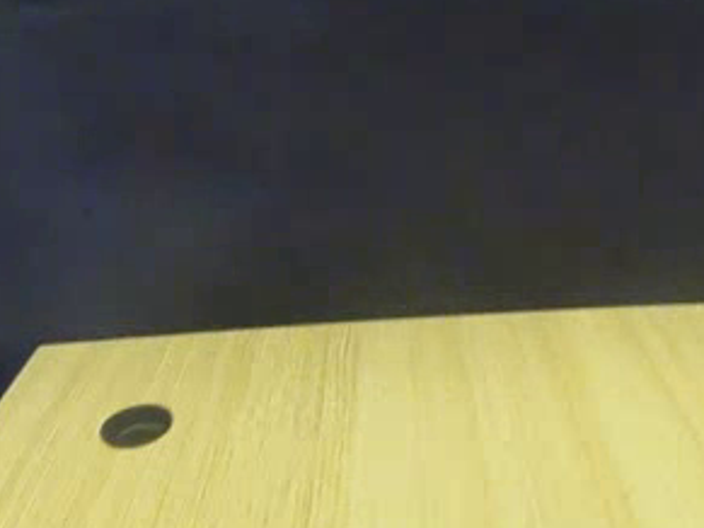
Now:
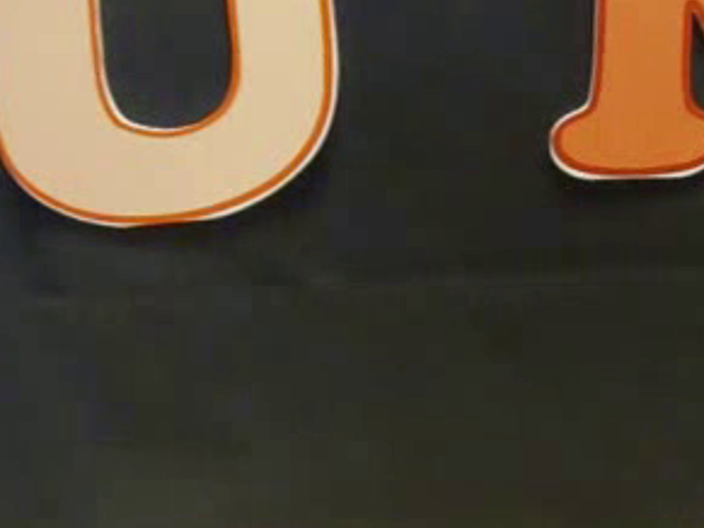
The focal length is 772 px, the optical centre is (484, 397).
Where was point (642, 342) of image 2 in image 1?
[700, 68]
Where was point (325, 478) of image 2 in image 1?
[341, 199]
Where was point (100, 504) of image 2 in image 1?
[78, 240]
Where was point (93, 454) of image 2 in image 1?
[75, 178]
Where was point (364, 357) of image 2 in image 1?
[401, 58]
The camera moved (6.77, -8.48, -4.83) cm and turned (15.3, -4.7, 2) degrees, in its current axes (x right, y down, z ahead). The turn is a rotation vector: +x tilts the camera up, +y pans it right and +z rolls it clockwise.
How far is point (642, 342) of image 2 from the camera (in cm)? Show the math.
In image 1: (700, 68)
Lens distortion: too large to triangulate
Estimated depth ≈ 56.8 cm
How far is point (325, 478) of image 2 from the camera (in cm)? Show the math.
In image 1: (341, 199)
Lens distortion: too large to triangulate
Estimated depth ≈ 60.9 cm
